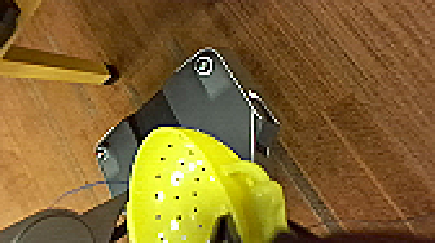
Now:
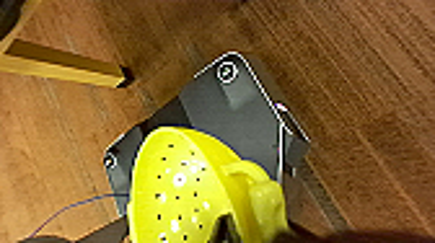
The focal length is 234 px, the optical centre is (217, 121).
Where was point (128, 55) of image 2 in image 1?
[111, 53]
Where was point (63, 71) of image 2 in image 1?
[48, 71]
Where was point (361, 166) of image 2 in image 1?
[327, 143]
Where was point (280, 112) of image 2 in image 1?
[252, 100]
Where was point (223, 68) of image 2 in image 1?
[200, 63]
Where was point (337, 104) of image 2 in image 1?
[305, 90]
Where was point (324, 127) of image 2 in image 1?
[295, 111]
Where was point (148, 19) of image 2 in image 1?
[129, 17]
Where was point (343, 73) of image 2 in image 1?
[309, 62]
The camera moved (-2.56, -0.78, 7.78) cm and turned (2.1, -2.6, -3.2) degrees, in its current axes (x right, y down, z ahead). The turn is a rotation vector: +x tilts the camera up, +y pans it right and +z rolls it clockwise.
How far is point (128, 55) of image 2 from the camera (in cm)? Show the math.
Match in image 1: (111, 53)
Lens distortion: small
Corrected for the turn = (111, 53) rotated by (-2.1, 2.6, 3.2) degrees = (128, 58)
Shift in y = 58 - 55 = 3 px, too small to triangulate
Estimated depth: about 113.6 cm
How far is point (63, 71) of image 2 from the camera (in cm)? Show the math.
Match in image 1: (48, 71)
Lens distortion: small
Corrected for the turn = (48, 71) rotated by (-2.1, 2.6, 3.2) degrees = (68, 73)
Shift in x = 68 - 63 = 5 px, too small to triangulate
Estimated depth: about 83.6 cm
